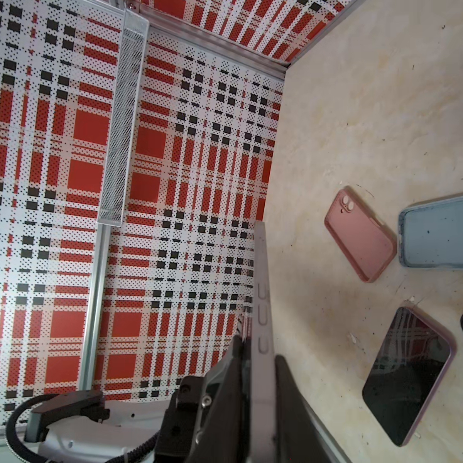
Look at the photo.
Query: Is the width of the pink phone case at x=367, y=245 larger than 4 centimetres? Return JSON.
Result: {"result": true}
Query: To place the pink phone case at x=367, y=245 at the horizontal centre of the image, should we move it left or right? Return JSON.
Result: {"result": "left"}
